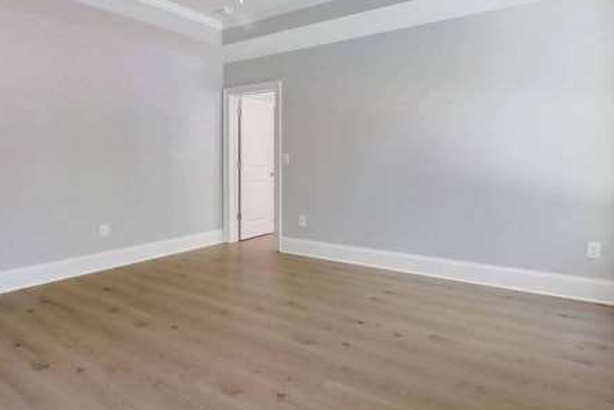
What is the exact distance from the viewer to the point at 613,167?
10.5 ft

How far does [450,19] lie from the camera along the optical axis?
12.1ft

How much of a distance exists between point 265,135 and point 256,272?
2500 mm

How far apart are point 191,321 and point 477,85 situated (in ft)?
10.1

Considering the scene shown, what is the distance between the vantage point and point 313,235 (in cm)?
474

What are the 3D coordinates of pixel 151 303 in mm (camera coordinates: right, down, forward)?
(-1215, 760, 3211)

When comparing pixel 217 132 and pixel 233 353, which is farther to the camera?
pixel 217 132

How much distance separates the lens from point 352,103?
4337mm

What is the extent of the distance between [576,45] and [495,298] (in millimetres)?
2075

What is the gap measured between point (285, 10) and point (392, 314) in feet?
9.81

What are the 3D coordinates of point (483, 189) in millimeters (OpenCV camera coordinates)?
(1552, -144, 3721)

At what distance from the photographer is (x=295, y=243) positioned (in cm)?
488

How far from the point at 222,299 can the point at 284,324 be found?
706 mm

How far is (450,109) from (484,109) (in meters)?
0.29

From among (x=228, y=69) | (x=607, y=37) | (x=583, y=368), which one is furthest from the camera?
(x=228, y=69)

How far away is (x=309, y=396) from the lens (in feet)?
6.62

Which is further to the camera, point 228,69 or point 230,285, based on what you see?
point 228,69

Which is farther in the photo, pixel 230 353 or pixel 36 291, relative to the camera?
pixel 36 291

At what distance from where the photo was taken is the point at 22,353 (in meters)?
2.36

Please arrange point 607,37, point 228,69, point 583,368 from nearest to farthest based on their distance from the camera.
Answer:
point 583,368 < point 607,37 < point 228,69

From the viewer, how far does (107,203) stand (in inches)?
163

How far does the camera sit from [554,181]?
11.2 feet

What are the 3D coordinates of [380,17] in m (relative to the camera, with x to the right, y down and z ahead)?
(0.66, -1.71, 3.65)
